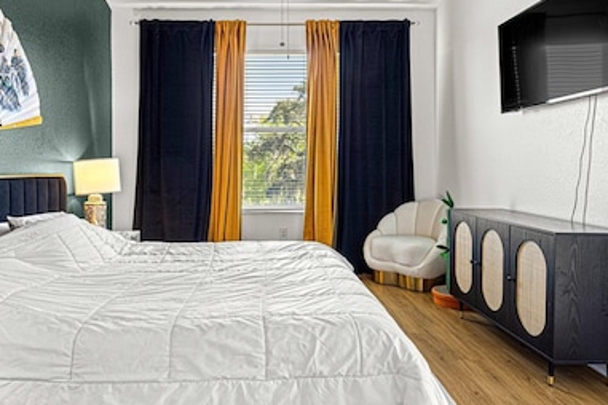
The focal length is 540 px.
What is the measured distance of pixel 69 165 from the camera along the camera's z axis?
3901mm

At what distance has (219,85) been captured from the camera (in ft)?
16.7

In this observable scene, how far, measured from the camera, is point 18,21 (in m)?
2.96

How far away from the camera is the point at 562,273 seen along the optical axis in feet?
8.48

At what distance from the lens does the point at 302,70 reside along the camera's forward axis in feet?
17.5

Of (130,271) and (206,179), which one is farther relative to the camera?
(206,179)

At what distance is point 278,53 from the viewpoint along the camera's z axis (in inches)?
207

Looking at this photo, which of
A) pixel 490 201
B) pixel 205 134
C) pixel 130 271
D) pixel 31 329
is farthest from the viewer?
pixel 205 134

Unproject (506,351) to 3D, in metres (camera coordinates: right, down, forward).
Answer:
(1.12, 0.82, 3.16)

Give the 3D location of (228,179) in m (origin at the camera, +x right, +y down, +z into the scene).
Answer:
(-0.73, -0.23, 5.14)

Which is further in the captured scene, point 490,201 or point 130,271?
point 490,201

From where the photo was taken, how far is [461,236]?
3683mm

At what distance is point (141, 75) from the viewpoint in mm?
5025

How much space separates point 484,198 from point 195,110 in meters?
2.72

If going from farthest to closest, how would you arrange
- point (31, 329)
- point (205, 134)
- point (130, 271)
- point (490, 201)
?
1. point (205, 134)
2. point (490, 201)
3. point (130, 271)
4. point (31, 329)

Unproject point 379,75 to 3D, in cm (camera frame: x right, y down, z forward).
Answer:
(73, -125, 524)

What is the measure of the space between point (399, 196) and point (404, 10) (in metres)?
1.86

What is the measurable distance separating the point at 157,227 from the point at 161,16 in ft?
6.82

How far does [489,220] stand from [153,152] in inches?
126

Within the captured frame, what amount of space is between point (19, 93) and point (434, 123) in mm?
3848

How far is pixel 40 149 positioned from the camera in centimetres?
333

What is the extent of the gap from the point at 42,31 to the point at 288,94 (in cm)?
256

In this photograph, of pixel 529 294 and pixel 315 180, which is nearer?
pixel 529 294
